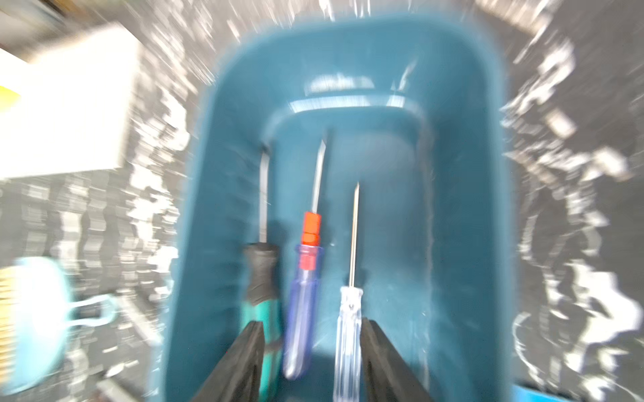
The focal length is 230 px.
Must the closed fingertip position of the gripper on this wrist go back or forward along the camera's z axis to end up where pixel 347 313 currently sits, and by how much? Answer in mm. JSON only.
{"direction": "forward", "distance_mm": 61}

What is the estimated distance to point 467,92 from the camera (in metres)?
0.117

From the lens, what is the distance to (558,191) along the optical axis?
0.150 m

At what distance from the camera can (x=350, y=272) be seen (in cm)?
16.7

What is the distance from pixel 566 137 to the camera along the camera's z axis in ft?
0.506

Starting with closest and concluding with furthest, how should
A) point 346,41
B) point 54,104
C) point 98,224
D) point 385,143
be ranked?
1. point 346,41
2. point 385,143
3. point 98,224
4. point 54,104

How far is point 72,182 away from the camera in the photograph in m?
0.266

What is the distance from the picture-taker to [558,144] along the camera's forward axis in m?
0.155

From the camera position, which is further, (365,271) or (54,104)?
(54,104)

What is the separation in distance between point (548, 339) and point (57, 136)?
0.496 meters

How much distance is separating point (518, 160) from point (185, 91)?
31.4 centimetres

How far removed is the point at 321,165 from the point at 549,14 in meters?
0.203

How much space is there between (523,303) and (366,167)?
0.431 feet

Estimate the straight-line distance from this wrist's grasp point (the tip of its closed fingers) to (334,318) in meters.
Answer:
0.077

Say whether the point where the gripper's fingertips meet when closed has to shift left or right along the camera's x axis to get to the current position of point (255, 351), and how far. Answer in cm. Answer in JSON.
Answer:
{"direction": "left", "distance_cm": 2.1}

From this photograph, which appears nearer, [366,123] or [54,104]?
[366,123]

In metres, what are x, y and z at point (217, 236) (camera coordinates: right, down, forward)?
(-0.068, 0.022, 0.161)

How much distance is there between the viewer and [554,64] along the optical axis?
0.540 ft

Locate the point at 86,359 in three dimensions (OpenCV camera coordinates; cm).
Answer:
(-21.7, 14.0, 21.5)

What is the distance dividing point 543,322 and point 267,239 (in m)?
0.192

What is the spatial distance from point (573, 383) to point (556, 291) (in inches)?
1.88

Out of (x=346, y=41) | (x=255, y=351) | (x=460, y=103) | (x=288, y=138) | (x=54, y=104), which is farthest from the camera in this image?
(x=54, y=104)

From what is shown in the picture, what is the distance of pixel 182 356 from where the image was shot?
0.135 metres

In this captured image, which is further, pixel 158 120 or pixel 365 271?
pixel 158 120

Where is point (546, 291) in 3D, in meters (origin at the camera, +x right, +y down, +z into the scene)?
(0.148, 0.051, 0.142)

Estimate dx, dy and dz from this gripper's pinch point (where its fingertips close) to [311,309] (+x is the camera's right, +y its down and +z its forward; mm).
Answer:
(-1, 21, 68)

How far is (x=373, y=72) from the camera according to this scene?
165 millimetres
